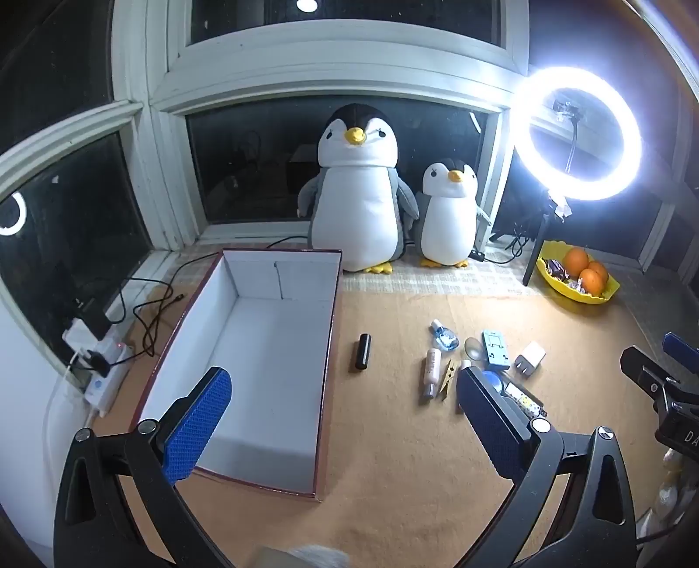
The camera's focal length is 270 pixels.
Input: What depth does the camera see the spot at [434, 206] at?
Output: 17.9 inches.
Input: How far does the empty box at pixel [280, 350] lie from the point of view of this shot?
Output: 14.7 inches.
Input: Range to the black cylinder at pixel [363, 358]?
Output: 13.9 inches.
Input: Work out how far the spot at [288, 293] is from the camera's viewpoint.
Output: 17.2 inches.
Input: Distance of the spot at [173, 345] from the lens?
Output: 10.1 inches.
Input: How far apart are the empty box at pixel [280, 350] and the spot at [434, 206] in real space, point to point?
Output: 14.1 inches.
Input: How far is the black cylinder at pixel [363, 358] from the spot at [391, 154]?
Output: 12.8 inches.
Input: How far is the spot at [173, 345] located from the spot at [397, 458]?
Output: 11.3 inches.
